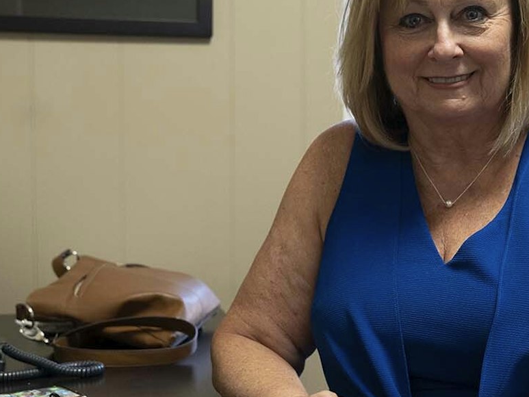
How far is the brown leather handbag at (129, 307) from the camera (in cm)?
171.2
